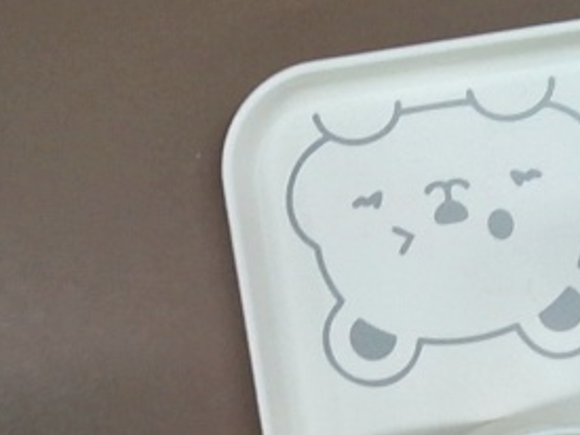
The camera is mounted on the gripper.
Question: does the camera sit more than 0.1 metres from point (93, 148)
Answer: yes

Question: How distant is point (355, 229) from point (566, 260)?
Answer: Just about 6.9 centimetres.

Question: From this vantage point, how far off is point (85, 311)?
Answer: That's 27.7 centimetres.

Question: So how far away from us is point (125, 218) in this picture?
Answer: 27.9 centimetres from the camera.

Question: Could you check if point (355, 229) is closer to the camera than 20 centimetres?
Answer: no

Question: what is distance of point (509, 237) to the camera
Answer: Depth: 26.3 centimetres.

